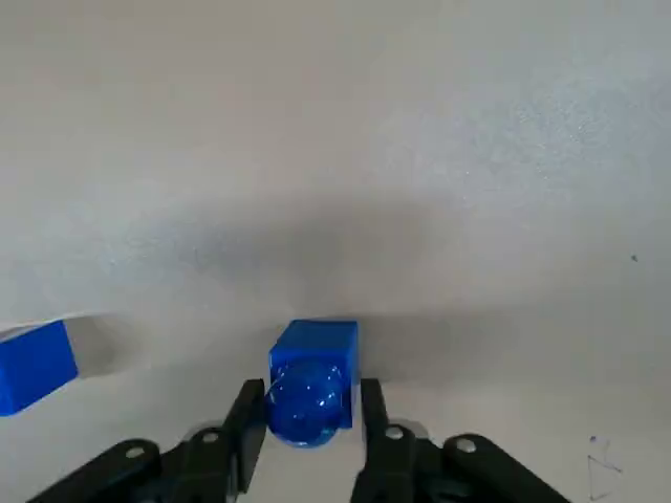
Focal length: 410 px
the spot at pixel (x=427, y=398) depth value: 18.0 cm
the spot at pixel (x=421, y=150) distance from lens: 16.6 cm
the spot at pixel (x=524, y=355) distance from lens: 17.3 cm
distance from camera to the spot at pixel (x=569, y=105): 15.7 cm
